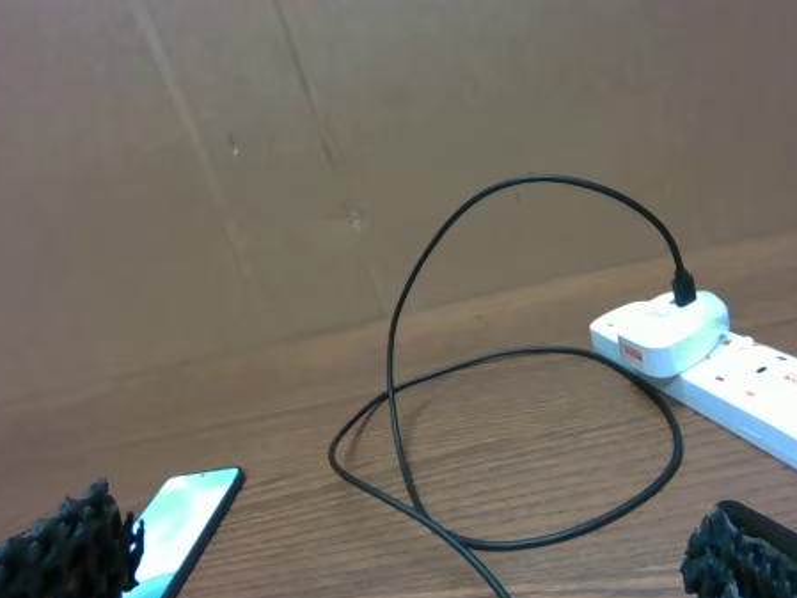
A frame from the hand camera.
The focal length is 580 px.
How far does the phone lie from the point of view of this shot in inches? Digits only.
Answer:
17.0
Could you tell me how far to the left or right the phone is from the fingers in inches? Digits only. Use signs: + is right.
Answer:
-7.1
